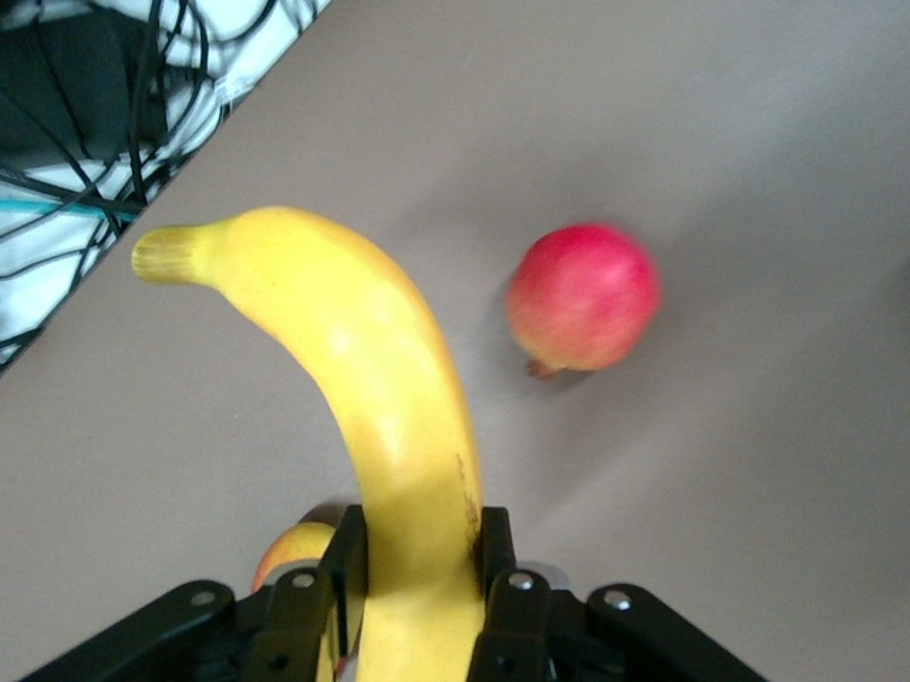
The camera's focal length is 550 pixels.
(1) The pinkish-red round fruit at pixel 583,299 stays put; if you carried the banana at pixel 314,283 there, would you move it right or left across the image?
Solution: right
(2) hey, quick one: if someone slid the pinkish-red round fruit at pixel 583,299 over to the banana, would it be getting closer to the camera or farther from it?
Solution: closer
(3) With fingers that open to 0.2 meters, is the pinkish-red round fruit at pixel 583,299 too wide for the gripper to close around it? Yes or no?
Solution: No.
